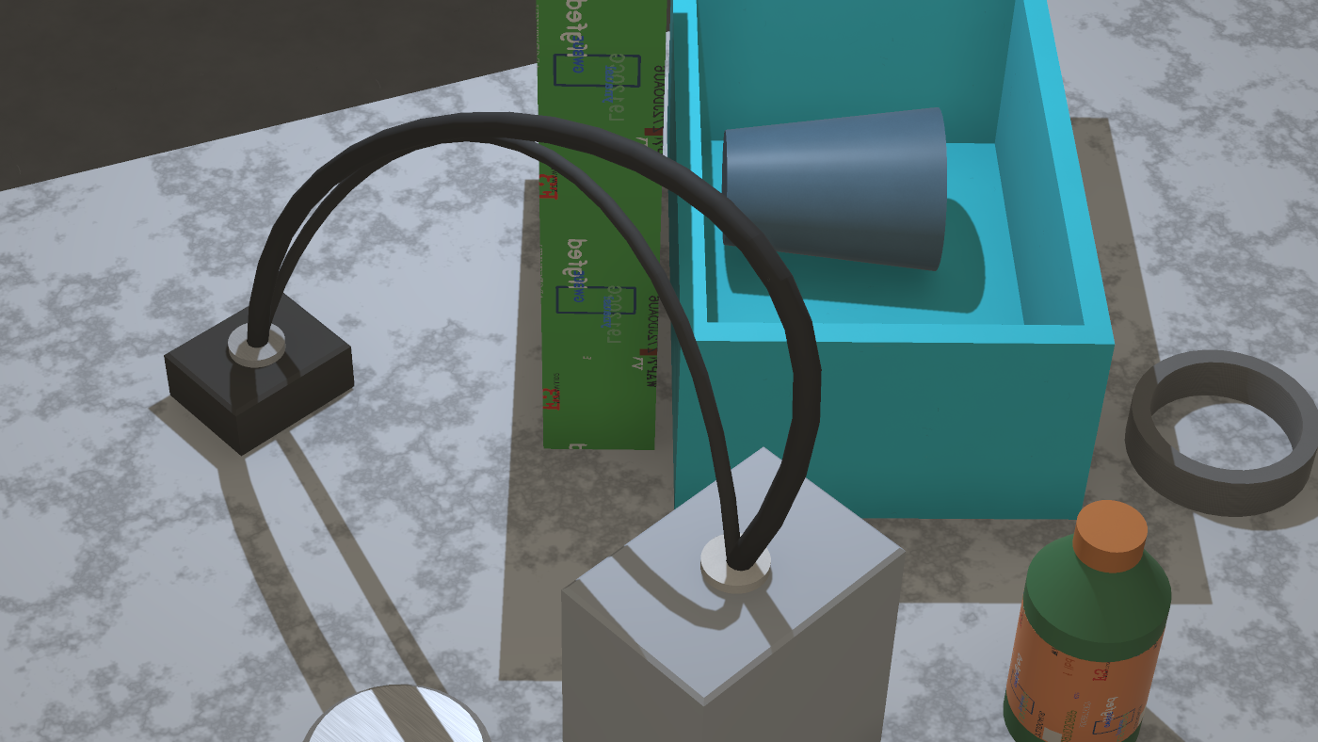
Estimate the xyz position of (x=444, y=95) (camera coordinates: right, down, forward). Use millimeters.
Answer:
(-125, -161, 1489)

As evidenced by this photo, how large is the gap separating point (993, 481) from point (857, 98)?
0.29m

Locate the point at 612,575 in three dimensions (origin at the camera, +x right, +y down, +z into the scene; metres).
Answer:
(-0.019, 0.083, 1.041)

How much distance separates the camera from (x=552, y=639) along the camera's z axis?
1.20 m

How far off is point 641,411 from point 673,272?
0.08 meters

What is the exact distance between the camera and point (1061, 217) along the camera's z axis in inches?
49.09

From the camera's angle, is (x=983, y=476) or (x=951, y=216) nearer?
(x=983, y=476)

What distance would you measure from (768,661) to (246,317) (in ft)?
1.34

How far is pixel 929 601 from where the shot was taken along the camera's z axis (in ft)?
4.00

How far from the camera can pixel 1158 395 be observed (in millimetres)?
1305

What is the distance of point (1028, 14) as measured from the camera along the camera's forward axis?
4.449ft

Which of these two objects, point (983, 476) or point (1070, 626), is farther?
point (983, 476)

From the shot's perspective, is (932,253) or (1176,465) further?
(932,253)

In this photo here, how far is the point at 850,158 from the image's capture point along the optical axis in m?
1.33

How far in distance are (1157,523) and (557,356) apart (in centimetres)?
30.7

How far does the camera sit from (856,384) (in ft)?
3.91

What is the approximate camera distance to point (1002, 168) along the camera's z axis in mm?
1435
